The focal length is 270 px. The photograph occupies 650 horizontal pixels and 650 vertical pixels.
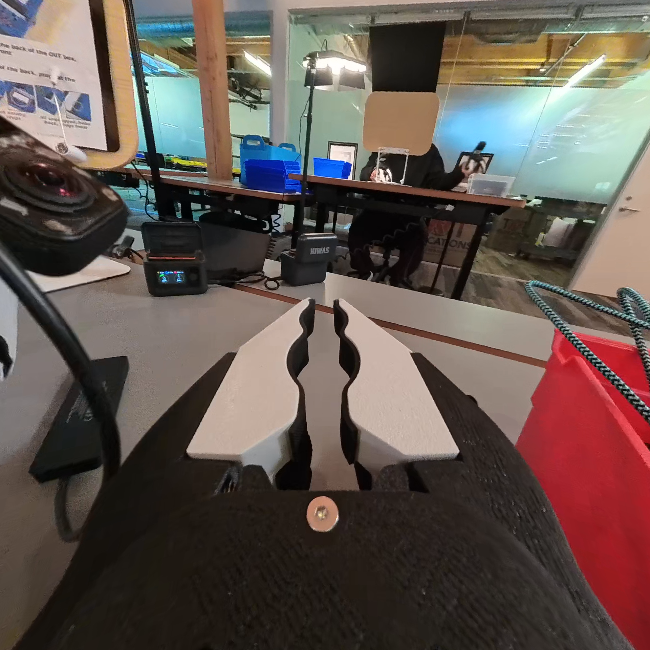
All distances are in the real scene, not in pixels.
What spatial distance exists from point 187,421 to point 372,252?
2.963 metres

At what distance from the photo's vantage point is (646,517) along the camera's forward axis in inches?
3.33

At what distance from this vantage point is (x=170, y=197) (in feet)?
6.488

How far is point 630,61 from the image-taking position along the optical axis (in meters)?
2.428

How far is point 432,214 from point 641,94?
2959 millimetres

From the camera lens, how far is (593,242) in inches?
115.30

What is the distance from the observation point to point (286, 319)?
0.115m

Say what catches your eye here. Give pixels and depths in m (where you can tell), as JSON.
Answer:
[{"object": "lit screen", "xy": [172, 274], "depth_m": 0.370}, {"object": "teal-and-black braided cable", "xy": [590, 355]}, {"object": "dark charger box", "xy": [309, 260], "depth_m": 0.439}, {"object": "red bin", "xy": [580, 457], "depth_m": 0.120}, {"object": "black cable", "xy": [81, 366]}]

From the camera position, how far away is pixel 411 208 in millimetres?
1423

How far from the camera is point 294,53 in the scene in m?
3.216

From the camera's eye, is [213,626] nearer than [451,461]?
Yes

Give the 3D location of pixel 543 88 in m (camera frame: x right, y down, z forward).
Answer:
(2.125, -2.306, 2.656)

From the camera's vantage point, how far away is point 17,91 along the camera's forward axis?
32.8 cm

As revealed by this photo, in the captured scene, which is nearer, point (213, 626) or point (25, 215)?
point (213, 626)

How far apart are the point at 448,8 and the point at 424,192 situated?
2.749 meters

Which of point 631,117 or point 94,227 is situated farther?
point 631,117

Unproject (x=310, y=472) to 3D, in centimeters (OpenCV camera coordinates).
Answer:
(-1.0, 9.7, 17.8)

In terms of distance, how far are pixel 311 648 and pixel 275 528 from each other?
0.61 inches
